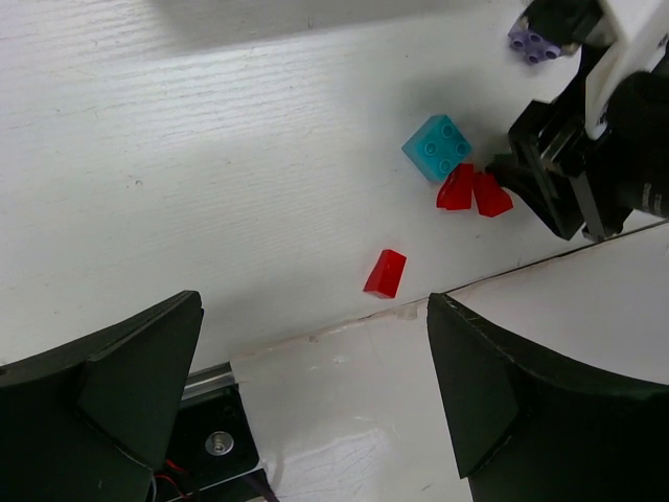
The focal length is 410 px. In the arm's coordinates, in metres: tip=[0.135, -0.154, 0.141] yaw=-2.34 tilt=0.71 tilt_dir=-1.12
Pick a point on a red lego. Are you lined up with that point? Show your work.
Red lego: at (384, 279)
Going straight down, the gripper lands at: (262, 236)
Error right in the image ≈ 0.082 m
Error up in the image ≈ -0.032 m
Image right, in the arm's axes = (cos(yaw), sin(yaw)) = (cos(-2.34), sin(-2.34)) = (-0.696, -0.718)
Image up, in the arm's axes = (-sin(yaw), cos(yaw)) = (0.718, -0.696)
Move = error right * image right + error up * image up = 0.082 * (-0.696, -0.718) + (-0.032) * (0.718, -0.696) = (-0.080, -0.037) m
Goal = tip + move = (0.135, -0.154) + (-0.080, -0.037) = (0.055, -0.191) m
Distance to move = sqrt((-0.080)^2 + (-0.037)^2) = 0.088 m
Lined up (within 0.02 m)? 0.088 >= 0.02, so no
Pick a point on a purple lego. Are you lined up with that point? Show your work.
Purple lego: at (537, 51)
Going straight down, the gripper lands at: (262, 236)
Error right in the image ≈ 0.187 m
Error up in the image ≈ 0.123 m
Image right, in the arm's axes = (cos(yaw), sin(yaw)) = (cos(-2.34), sin(-2.34)) = (-0.696, -0.718)
Image up, in the arm's axes = (-sin(yaw), cos(yaw)) = (0.718, -0.696)
Move = error right * image right + error up * image up = 0.187 * (-0.696, -0.718) + 0.123 * (0.718, -0.696) = (-0.042, -0.220) m
Goal = tip + move = (0.135, -0.154) + (-0.042, -0.220) = (0.093, -0.374) m
Distance to move = sqrt((-0.042)^2 + (-0.220)^2) = 0.224 m
Lined up (within 0.02 m)? 0.224 >= 0.02, so no
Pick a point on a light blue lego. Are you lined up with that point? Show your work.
Light blue lego: at (437, 146)
Going straight down, the gripper lands at: (262, 236)
Error right in the image ≈ 0.112 m
Error up in the image ≈ 0.058 m
Image right, in the arm's axes = (cos(yaw), sin(yaw)) = (cos(-2.34), sin(-2.34)) = (-0.696, -0.718)
Image up, in the arm's axes = (-sin(yaw), cos(yaw)) = (0.718, -0.696)
Move = error right * image right + error up * image up = 0.112 * (-0.696, -0.718) + 0.058 * (0.718, -0.696) = (-0.036, -0.121) m
Goal = tip + move = (0.135, -0.154) + (-0.036, -0.121) = (0.099, -0.275) m
Distance to move = sqrt((-0.036)^2 + (-0.121)^2) = 0.126 m
Lined up (within 0.02 m)? 0.126 >= 0.02, so no
